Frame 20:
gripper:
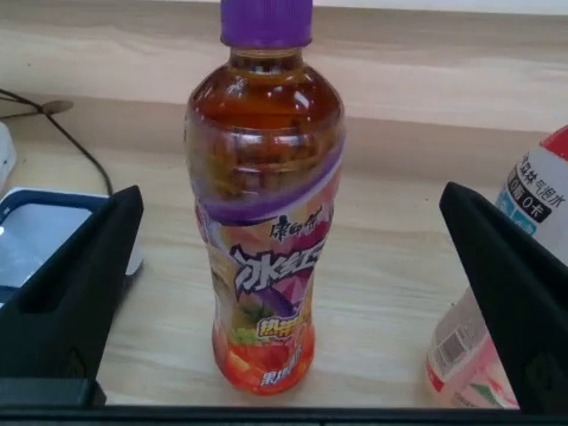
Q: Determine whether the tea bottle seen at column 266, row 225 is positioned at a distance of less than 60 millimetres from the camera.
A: No.
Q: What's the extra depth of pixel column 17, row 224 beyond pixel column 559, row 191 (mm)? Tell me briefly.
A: Something like 119 millimetres.
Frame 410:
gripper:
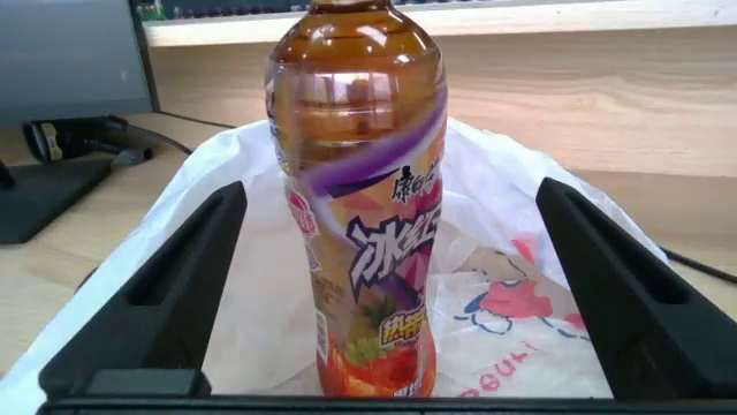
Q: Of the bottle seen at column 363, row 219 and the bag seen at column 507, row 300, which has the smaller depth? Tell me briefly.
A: The bottle is closer.
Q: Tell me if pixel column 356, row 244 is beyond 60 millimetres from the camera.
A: Yes.
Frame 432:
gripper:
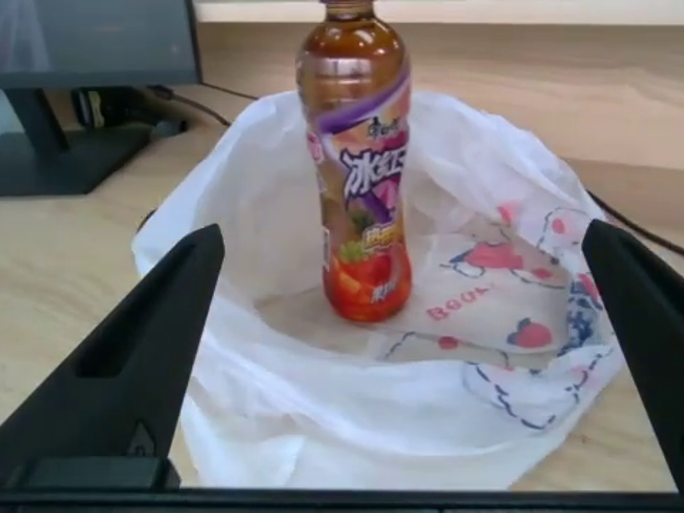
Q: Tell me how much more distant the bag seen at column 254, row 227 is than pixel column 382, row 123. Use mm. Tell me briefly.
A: About 88 millimetres.
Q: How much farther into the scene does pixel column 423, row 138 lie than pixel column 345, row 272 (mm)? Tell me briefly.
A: Just about 79 millimetres.
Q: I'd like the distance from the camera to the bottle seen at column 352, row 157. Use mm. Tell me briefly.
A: I'd estimate 263 millimetres.
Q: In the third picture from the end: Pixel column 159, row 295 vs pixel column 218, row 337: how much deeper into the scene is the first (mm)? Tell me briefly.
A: It's 89 millimetres farther away.
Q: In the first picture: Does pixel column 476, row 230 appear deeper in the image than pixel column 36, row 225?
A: No.
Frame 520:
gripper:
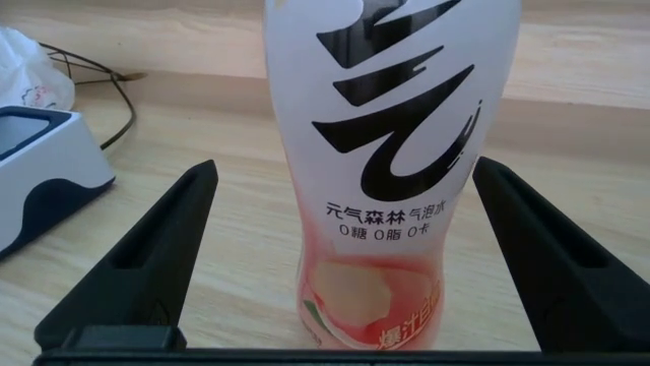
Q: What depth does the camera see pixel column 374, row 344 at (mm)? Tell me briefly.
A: It's 129 millimetres away.
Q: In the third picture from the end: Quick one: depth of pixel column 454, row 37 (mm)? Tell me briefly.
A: It's roughly 408 millimetres from the lens.
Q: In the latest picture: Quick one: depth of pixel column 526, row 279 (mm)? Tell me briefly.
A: The depth is 91 millimetres.
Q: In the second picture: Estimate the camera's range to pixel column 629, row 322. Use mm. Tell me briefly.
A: 78 millimetres or so.
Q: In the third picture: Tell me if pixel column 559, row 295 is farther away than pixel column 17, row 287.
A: No.
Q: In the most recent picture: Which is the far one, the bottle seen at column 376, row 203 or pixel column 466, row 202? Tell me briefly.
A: Pixel column 466, row 202, by depth.
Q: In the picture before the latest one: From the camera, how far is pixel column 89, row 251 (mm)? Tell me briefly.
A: 460 millimetres or so.
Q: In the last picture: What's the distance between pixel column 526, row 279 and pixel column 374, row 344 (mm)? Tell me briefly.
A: It comes to 63 millimetres.
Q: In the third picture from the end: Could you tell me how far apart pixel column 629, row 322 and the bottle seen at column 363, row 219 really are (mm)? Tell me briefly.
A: The distance is about 76 millimetres.
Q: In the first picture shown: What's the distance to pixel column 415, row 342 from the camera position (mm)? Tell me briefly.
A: I'd say 285 millimetres.
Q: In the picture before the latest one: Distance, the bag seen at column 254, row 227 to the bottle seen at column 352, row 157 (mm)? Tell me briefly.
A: About 112 millimetres, straight-line.
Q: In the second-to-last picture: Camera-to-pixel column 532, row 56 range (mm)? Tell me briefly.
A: I'd estimate 506 millimetres.
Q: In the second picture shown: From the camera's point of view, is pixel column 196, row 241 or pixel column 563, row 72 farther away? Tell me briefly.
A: Looks like pixel column 563, row 72.
